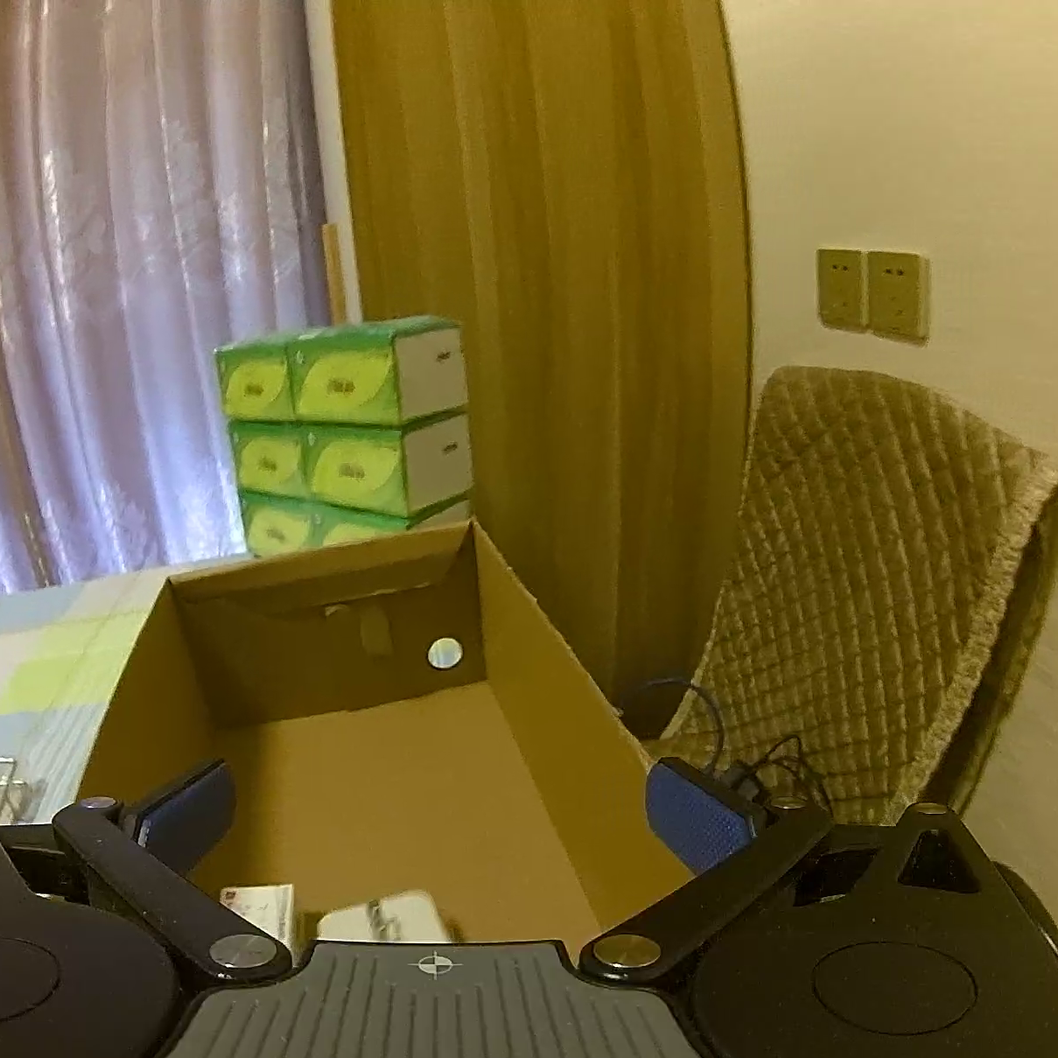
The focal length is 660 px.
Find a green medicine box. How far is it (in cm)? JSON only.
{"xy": [399, 472], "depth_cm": 55.2}
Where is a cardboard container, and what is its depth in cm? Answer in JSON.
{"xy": [486, 784], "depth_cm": 39.9}
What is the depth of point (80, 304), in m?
1.29
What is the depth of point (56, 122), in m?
1.05
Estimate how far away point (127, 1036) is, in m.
0.04
